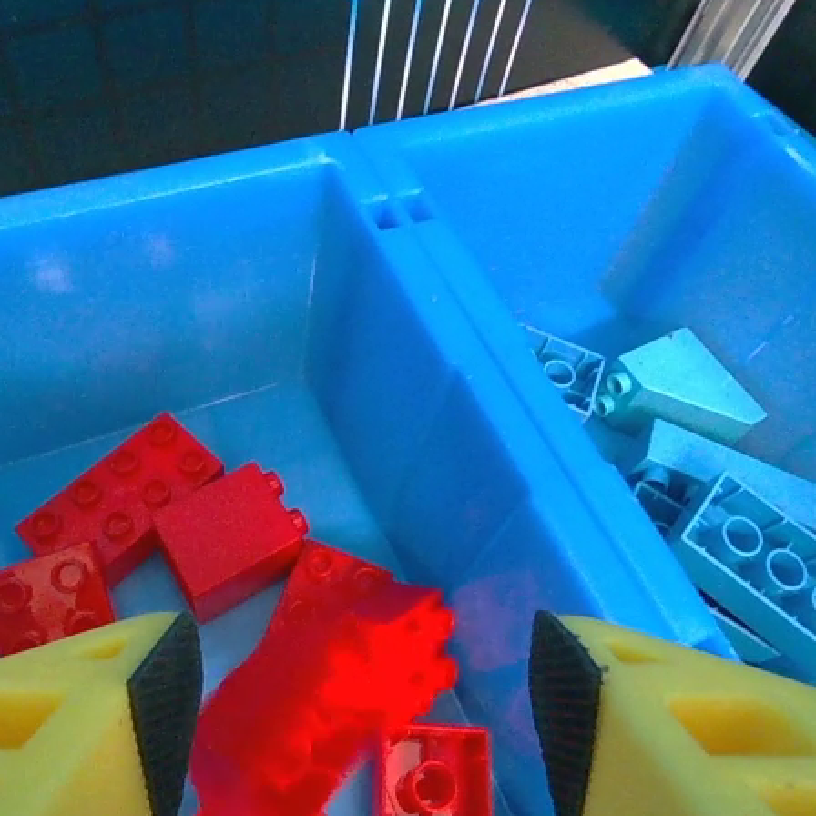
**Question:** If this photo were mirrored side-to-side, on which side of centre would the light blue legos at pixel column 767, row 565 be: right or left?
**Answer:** left

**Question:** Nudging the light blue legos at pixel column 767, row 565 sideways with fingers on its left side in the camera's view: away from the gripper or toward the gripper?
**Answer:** away from the gripper

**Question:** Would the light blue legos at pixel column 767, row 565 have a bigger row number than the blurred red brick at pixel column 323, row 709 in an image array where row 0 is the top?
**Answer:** no

